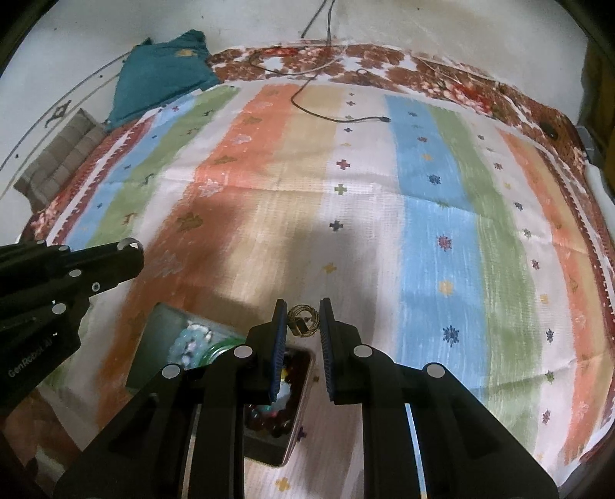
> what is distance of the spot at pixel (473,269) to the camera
9.3 inches from the camera.
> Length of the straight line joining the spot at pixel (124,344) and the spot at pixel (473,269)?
Around 16.5 inches.
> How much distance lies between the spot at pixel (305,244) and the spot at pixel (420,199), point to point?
roughly 6.4 inches
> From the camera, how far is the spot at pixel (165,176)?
Approximately 13.2 inches.
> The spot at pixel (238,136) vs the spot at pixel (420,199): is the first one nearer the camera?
no
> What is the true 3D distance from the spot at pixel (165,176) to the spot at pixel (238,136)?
Somewhere around 6.0 inches.
